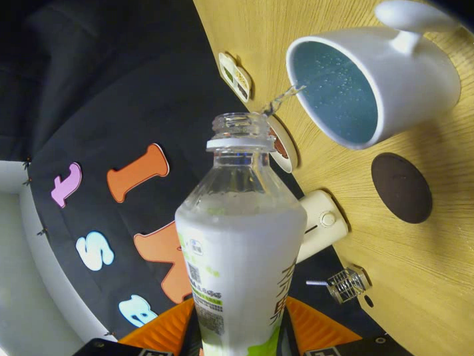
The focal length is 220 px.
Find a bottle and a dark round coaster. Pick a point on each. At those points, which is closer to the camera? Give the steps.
Bottle: at (241, 213), depth ≈ 8.1 cm
Dark round coaster: at (398, 179), depth ≈ 19.2 cm
Compare the depths: 8.1 < 19.2
Answer: bottle
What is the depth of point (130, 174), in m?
0.763
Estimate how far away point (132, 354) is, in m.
0.061
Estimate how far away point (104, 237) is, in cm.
79.4
